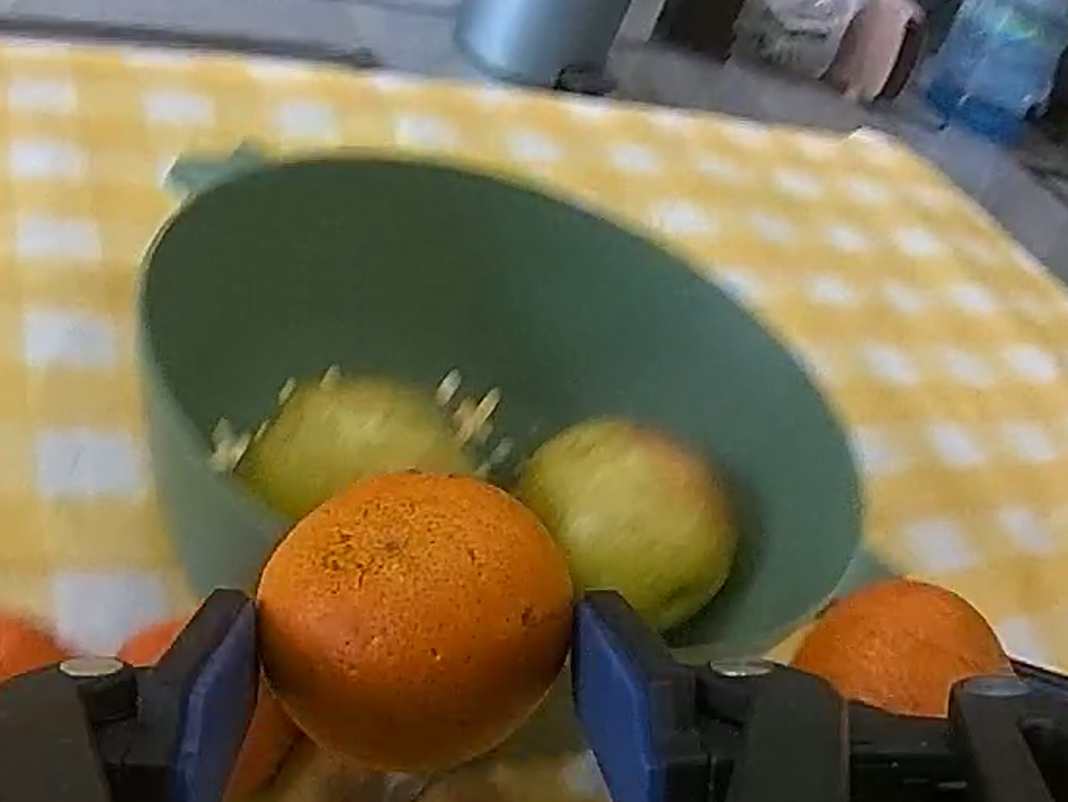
Input: Rebuilding this photo as paper cutout layers, should the yellow-green fruit at pixel (x=635, y=507) be placed behind the orange at pixel (x=417, y=598)?
a. no b. yes
Output: b. yes
Input: Which side of the frame, left or right, would you cut away to lose the yellow-green fruit at pixel (x=635, y=507) while keeping the orange at pixel (x=417, y=598)?
a. right b. left
Output: a. right
Input: Suppose the yellow-green fruit at pixel (x=635, y=507) leans over sideways onto the orange at pixel (x=417, y=598). Which side of the yellow-green fruit at pixel (x=635, y=507) should be propped, right or left, camera's view?
a. right b. left
Output: b. left
Input: Pulled directly away from the camera, would the yellow-green fruit at pixel (x=635, y=507) lead the way ahead of the orange at pixel (x=417, y=598)?
a. no b. yes
Output: b. yes
